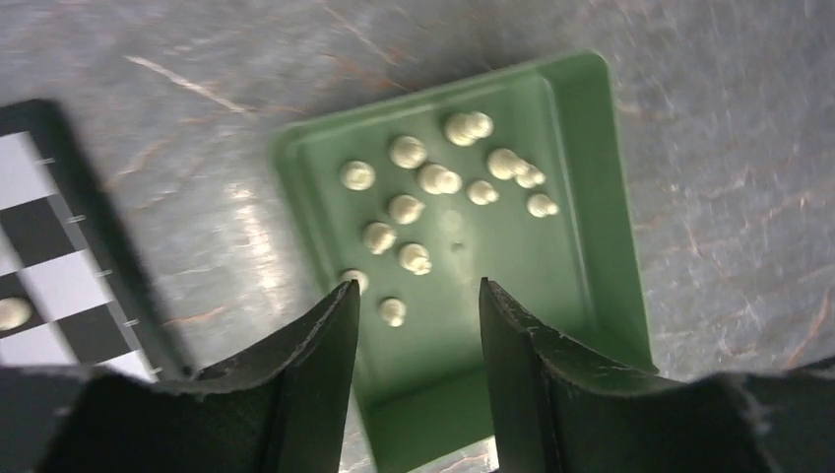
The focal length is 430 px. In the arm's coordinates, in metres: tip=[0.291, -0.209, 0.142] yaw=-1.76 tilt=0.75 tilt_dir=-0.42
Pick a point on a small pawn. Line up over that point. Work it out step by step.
Small pawn: pixel (407, 207)
Going straight down, the gripper lands at: (380, 237)
Offset right in the image ≈ 0.017 m
Offset up in the image ≈ 0.018 m
Image right, in the arm's axes = (cos(yaw), sin(yaw)) = (cos(-1.76), sin(-1.76)) = (-0.188, -0.982)
Image up, in the arm's axes = (-sin(yaw), cos(yaw)) = (0.982, -0.188)
Move = offset right × image right + offset up × image up = 0.017 × (-0.188, -0.982) + 0.018 × (0.982, -0.188) = (0.014, -0.020) m
Target = tip + move = (0.291, -0.209) + (0.014, -0.020) = (0.305, -0.229) m
Distance to move = √(0.014² + (-0.020)²) = 0.024 m
Lined up already (within 0.02 m)? 0.024 ≥ 0.02, so no
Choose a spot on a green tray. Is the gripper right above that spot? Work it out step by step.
Green tray: pixel (557, 258)
Going straight down, the gripper lands at: (380, 237)
Offset right in the image ≈ 0.127 m
Offset up in the image ≈ -0.021 m
Image right, in the arm's axes = (cos(yaw), sin(yaw)) = (cos(-1.76), sin(-1.76)) = (-0.188, -0.982)
Image up, in the arm's axes = (-sin(yaw), cos(yaw)) = (0.982, -0.188)
Move = offset right × image right + offset up × image up = 0.127 × (-0.188, -0.982) + (-0.021) × (0.982, -0.188) = (-0.044, -0.121) m
Target = tip + move = (0.291, -0.209) + (-0.044, -0.121) = (0.247, -0.330) m
Distance to move = √((-0.044)² + (-0.121)²) = 0.129 m
Lined up (within 0.02 m)? 0.129 ≥ 0.02, so no
